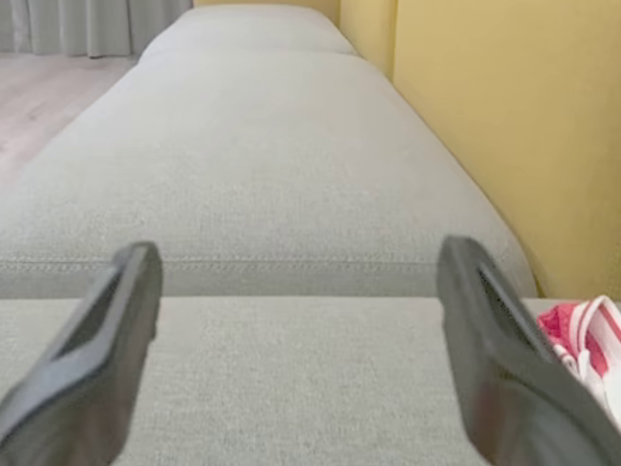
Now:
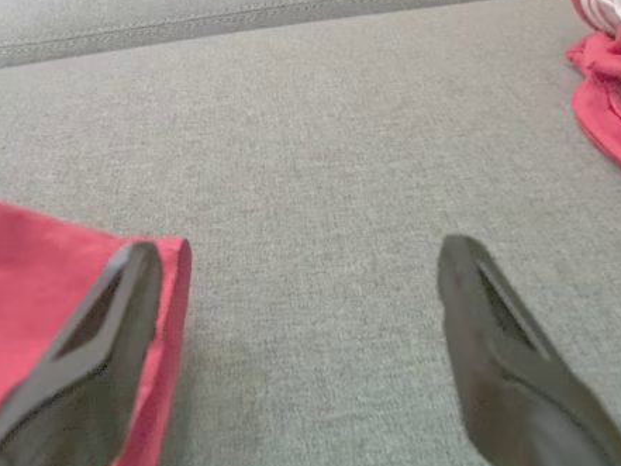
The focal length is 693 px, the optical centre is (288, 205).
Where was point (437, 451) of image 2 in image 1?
out of view
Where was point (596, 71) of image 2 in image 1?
hidden
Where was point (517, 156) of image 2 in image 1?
out of view
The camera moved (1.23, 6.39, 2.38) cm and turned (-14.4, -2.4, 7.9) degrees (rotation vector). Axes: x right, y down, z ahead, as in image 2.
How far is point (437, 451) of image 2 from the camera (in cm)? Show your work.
Match in image 1: out of view, so can't triangulate
Depth ≈ 17.2 cm
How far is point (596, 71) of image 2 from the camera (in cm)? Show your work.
Match in image 1: hidden, so can't triangulate
Depth ≈ 28.8 cm
